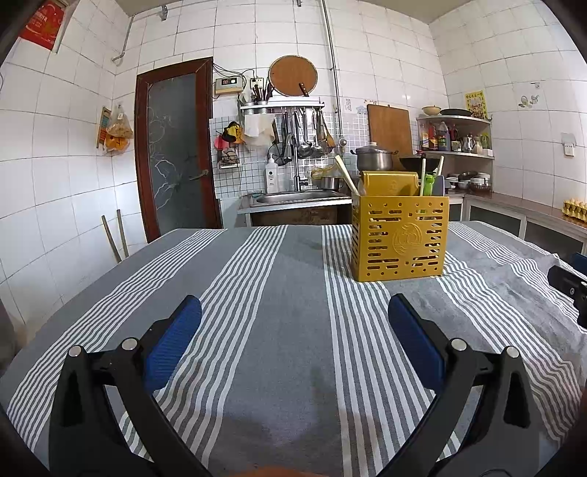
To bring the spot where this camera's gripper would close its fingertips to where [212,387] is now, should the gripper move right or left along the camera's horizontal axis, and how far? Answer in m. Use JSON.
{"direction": "left", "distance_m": 0.069}

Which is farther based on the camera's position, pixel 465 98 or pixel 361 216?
pixel 465 98

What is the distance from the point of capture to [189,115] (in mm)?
1372

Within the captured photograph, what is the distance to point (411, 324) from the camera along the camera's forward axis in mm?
80

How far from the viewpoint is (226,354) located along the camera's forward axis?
19.6 cm

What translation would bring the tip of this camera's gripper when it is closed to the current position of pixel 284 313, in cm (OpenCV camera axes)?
(-1.0, 6.2, 13.4)

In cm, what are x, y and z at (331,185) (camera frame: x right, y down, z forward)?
(26.5, -34.1, 154.4)

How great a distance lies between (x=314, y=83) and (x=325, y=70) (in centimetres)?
17.0

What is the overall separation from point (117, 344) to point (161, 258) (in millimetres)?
270

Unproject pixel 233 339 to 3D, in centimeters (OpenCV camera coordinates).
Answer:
(-6.5, 11.3, 22.0)

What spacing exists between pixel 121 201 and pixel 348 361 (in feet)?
6.280

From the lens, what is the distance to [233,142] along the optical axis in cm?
143.4

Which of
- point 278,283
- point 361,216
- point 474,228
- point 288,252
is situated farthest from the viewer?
point 474,228

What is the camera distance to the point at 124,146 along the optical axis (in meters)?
1.269

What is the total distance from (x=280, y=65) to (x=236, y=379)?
1827 mm

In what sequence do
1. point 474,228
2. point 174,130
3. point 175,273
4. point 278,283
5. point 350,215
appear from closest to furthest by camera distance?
1. point 278,283
2. point 175,273
3. point 474,228
4. point 350,215
5. point 174,130

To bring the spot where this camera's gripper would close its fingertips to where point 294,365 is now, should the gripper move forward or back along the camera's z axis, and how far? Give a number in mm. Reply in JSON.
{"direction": "forward", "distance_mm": 54}

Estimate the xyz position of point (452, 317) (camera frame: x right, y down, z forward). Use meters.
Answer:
(0.194, 0.101, 0.212)

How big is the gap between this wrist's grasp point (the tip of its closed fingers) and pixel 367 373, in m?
0.116

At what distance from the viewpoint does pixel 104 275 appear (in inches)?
13.41

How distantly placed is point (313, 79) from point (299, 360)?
1.793 metres

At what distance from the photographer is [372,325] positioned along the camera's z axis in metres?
0.229

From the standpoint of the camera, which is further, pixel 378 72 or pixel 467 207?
pixel 378 72

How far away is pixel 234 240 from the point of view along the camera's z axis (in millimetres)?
540

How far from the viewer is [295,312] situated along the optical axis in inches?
10.46

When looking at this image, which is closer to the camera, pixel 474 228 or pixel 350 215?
pixel 474 228

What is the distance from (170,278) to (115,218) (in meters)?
1.581
